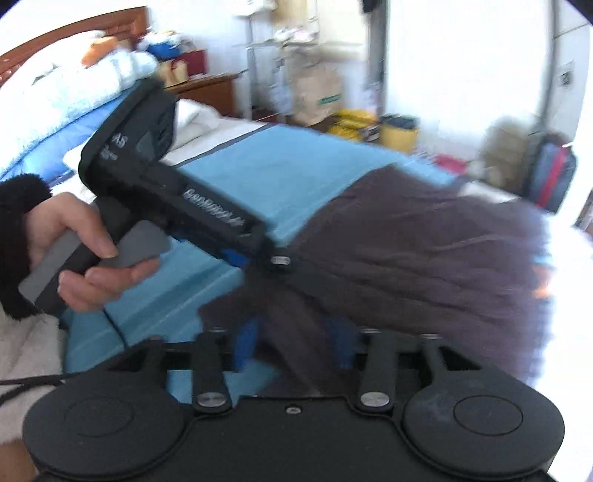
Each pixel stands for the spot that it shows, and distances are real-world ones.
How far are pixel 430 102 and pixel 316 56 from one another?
0.852 meters

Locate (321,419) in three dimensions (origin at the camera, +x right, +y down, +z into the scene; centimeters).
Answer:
(0.6, 3.6, 5.6)

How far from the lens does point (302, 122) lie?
4.984ft

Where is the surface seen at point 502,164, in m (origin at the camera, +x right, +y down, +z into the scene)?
(1.383, -0.636, 1.375)

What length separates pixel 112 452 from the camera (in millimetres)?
39

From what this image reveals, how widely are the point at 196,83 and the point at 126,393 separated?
4.703 ft

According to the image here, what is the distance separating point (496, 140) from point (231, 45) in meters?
1.895

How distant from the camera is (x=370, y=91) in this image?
1551mm

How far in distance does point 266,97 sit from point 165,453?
190.7 cm

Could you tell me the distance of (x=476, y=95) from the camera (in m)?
1.190

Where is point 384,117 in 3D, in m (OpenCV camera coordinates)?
(0.512, -0.808, 1.369)

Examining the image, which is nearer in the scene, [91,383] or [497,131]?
[91,383]

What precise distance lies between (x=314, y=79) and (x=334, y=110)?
29.8 centimetres

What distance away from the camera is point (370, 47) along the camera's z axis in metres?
1.368

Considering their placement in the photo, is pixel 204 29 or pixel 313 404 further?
pixel 204 29

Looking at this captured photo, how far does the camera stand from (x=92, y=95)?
507mm

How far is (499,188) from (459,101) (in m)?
0.585

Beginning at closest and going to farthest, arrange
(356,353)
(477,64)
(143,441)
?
1. (143,441)
2. (356,353)
3. (477,64)

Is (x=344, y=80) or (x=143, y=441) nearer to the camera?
(x=143, y=441)

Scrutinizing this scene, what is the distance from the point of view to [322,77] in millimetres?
1370

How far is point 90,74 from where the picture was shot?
0.488 m

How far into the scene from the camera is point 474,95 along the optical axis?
1.199 meters

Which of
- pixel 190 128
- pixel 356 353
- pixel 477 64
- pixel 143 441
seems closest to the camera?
pixel 143 441
